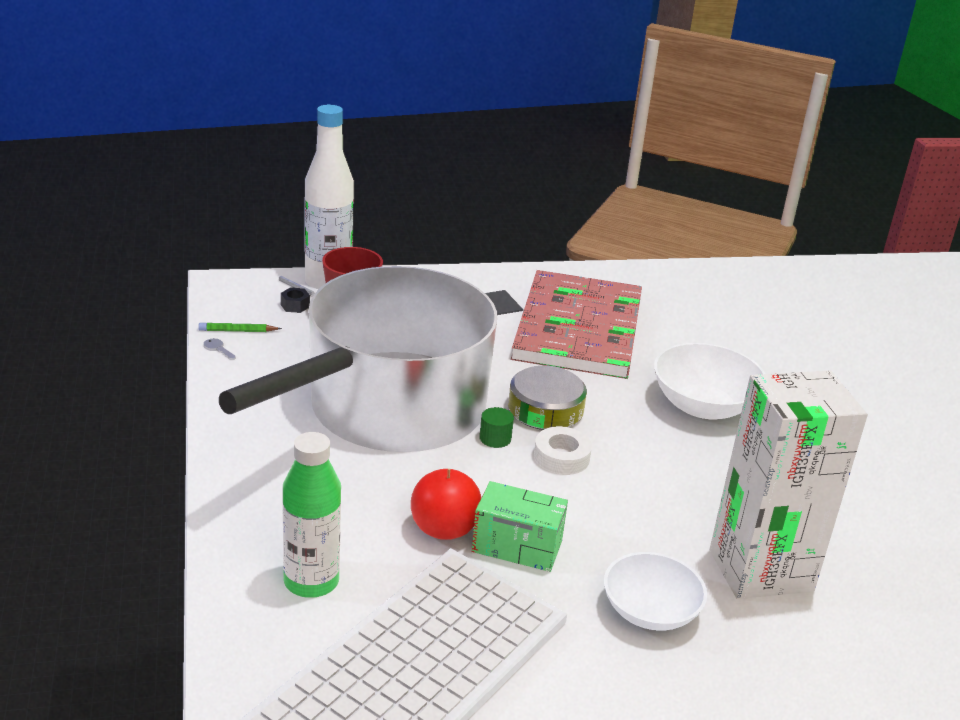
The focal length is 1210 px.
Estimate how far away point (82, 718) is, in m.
2.01
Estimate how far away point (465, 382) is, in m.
1.25
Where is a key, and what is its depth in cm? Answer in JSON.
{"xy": [218, 347], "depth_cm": 139.8}
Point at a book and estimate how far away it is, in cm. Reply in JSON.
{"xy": [578, 324], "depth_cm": 147.9}
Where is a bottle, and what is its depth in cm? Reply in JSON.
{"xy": [311, 519], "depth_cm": 102.0}
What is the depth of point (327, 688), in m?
0.96
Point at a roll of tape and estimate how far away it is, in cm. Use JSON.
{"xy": [559, 458], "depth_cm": 123.9}
